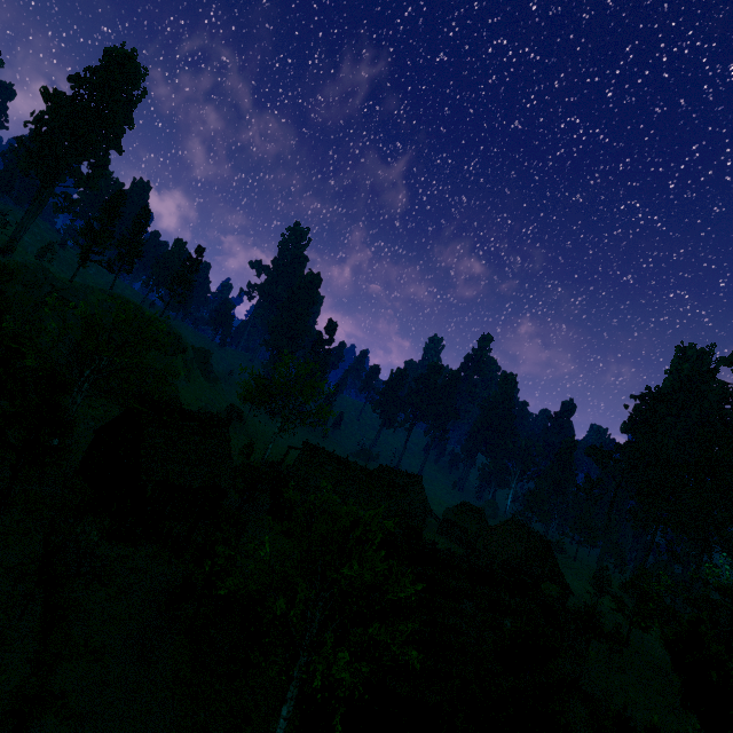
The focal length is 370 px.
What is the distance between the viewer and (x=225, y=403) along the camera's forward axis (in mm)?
76438

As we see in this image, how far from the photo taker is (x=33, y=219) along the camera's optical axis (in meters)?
64.4

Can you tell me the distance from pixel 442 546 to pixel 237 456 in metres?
33.4

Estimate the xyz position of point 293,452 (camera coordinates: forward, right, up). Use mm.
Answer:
(71812, -14250, -16943)

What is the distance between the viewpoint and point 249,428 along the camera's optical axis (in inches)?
2771

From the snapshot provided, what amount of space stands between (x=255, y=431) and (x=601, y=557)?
67.5 meters

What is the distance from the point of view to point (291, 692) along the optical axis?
13.4 m

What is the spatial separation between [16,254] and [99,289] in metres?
31.5

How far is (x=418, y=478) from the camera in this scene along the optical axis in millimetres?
66875

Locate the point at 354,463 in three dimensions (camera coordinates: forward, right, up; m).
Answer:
(41.62, -1.37, -10.99)

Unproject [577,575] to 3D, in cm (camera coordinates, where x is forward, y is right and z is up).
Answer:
(6606, 3809, -3768)

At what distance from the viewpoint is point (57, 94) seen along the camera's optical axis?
58031 mm

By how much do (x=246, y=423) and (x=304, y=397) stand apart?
33701mm

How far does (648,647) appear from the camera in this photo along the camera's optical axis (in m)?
43.9

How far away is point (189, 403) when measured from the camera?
204 ft

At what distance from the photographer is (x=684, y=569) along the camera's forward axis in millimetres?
73000
